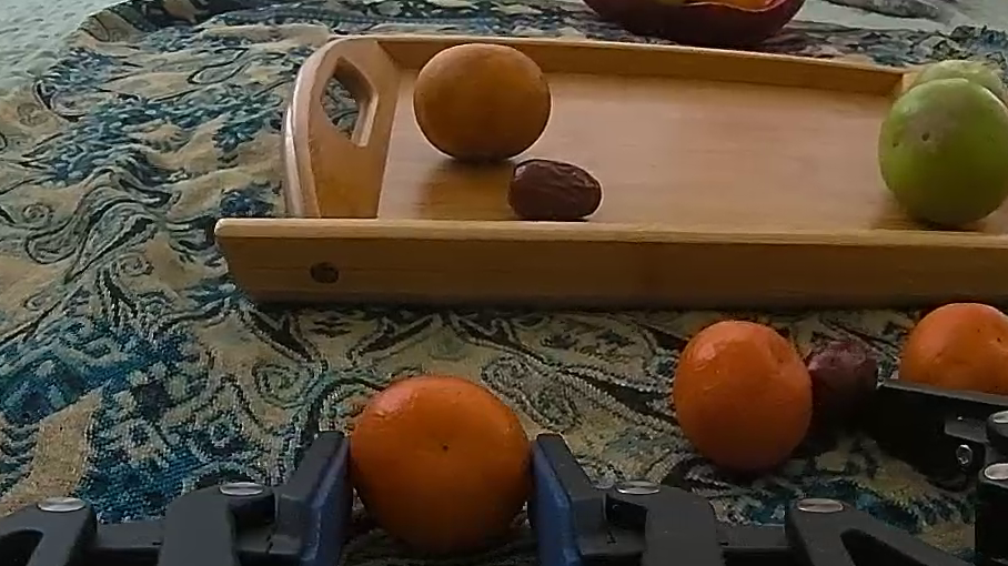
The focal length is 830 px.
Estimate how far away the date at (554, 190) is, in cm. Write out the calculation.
Physical span ≈ 3.2 cm
Edges: (508, 190), (602, 190)
Span in pixels = 602 - 508 = 94 px
Depth = focal length * physical span / span in pixels = 830 * 3.2 / 94 = 28.3 cm
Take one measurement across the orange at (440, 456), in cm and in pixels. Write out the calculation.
Physical span ≈ 3.3 cm
Edges: (440, 375), (440, 555)
Span in pixels = 555 - 375 = 180 px
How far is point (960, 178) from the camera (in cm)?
26.1
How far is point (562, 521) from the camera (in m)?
0.109
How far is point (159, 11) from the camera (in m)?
0.612
